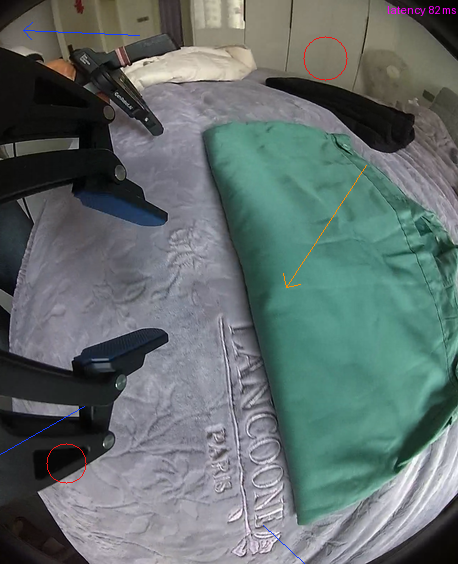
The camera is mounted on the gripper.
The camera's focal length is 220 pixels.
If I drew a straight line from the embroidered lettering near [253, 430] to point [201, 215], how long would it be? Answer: 0.215 metres
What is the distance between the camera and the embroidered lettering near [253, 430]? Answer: 0.133 metres
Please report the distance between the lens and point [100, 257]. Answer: 0.198 metres
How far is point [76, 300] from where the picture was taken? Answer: 0.170 metres
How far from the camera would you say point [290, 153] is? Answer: 0.268 metres
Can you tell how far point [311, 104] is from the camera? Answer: 0.378 metres
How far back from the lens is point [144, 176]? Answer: 0.257 metres
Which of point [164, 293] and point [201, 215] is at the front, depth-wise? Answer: Point [164, 293]
